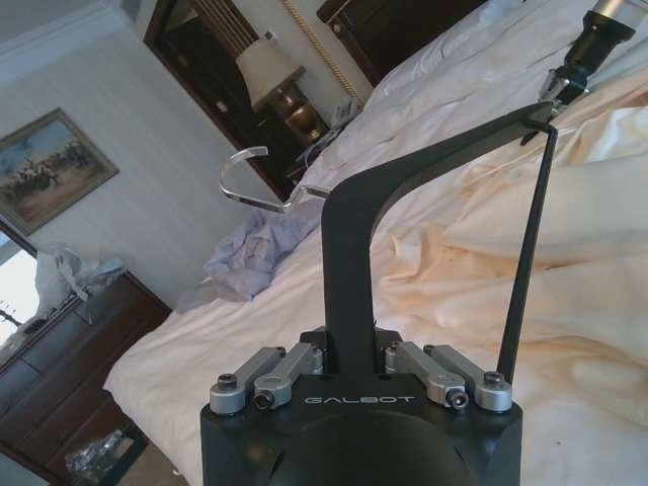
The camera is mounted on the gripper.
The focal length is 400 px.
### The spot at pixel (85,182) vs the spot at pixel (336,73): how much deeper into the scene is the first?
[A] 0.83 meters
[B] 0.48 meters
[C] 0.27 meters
[B]

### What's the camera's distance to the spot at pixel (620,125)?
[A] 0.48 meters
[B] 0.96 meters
[A]

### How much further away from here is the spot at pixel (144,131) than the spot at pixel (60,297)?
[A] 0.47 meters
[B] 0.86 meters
[B]

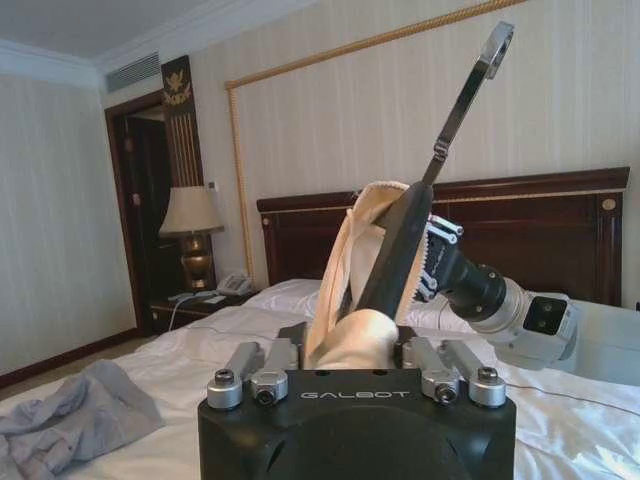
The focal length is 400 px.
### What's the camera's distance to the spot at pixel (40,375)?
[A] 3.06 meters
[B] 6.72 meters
[A]

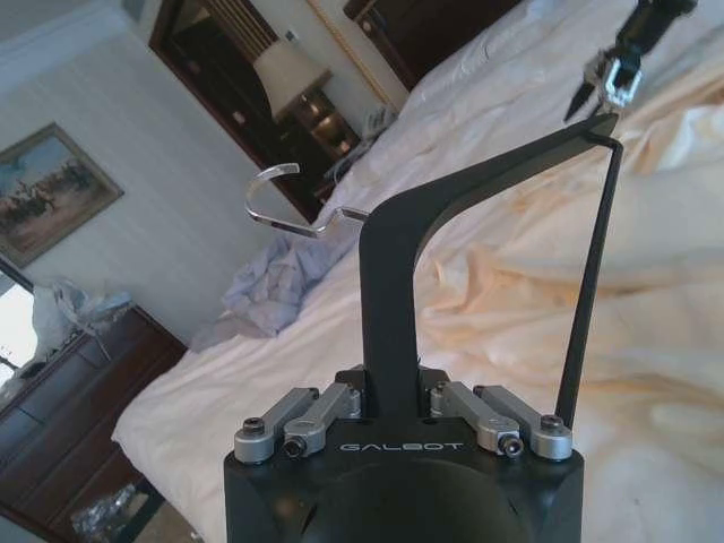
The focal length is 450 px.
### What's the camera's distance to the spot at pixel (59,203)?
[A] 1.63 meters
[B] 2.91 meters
[B]

